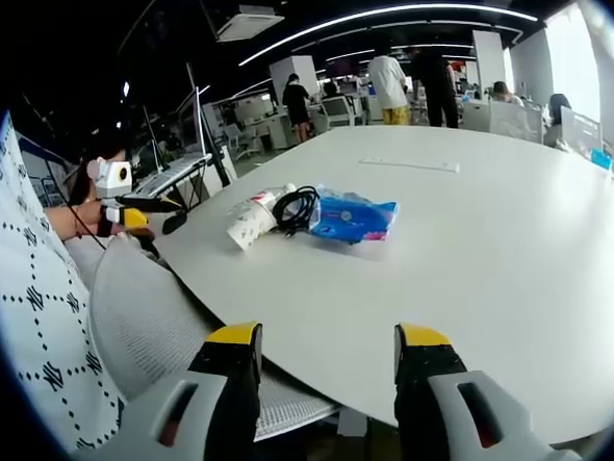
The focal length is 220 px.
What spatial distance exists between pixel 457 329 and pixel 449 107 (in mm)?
2840

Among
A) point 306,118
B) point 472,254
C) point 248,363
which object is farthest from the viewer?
point 306,118

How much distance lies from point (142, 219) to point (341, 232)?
1.035ft

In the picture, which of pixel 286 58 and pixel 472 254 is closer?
pixel 472 254

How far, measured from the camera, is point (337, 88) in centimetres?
305.9

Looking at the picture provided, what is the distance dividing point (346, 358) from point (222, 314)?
19.3cm

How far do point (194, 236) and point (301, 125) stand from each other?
3.601m

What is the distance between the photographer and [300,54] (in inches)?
176.92

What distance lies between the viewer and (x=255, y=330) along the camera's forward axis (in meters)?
0.100

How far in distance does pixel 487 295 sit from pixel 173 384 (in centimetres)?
31.2

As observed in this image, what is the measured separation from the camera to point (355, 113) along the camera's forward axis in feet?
9.777

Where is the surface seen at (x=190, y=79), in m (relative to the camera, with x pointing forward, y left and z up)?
(0.619, 0.469, 0.583)

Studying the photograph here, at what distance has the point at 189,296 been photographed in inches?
14.62

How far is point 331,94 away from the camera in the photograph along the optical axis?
113.31 inches

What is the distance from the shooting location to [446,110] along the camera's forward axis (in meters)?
1.997

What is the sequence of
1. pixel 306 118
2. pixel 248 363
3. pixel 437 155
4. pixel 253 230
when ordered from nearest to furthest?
1. pixel 248 363
2. pixel 253 230
3. pixel 437 155
4. pixel 306 118

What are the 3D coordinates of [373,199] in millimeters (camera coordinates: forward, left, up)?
(451, -140, 67)

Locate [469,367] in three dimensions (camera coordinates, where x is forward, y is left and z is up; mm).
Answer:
(143, -161, -142)

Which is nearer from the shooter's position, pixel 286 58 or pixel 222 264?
pixel 222 264

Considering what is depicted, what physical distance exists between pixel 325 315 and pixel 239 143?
517.5 centimetres

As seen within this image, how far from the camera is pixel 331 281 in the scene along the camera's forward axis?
0.991 ft

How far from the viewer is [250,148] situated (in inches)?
186.87
